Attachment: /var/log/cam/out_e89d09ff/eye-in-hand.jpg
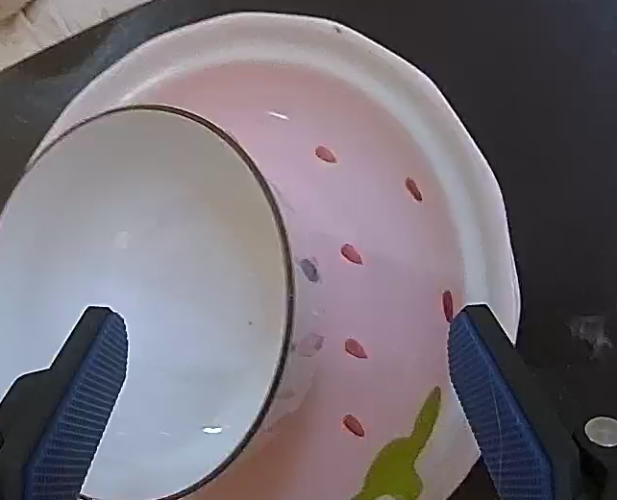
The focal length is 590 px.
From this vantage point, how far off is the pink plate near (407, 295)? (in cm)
17.7 centimeters
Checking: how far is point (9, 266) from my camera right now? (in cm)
19.8 centimeters
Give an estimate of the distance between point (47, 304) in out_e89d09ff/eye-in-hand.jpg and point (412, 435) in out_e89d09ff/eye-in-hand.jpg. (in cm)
13.1 centimeters
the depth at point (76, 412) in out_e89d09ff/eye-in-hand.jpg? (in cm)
9.0 centimeters
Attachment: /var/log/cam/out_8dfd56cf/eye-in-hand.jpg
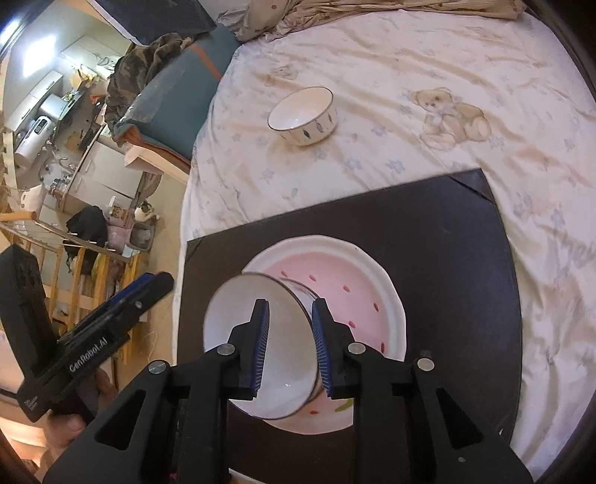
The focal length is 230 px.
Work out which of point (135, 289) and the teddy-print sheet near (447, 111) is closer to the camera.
Point (135, 289)
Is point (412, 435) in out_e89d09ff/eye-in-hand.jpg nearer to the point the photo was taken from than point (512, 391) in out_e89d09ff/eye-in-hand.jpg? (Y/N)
N
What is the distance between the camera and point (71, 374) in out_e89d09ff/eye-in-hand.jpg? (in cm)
9.2 centimeters
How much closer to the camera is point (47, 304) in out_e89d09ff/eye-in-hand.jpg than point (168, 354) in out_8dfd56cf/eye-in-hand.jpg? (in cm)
86.5 centimeters
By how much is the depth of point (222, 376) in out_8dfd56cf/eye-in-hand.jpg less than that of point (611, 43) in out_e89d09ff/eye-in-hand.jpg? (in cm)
11.3 centimeters
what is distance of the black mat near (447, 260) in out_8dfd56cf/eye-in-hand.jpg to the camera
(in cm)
18.7 centimeters
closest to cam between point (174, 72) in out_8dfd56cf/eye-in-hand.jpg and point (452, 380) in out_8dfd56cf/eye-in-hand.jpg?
Point (452, 380) in out_8dfd56cf/eye-in-hand.jpg
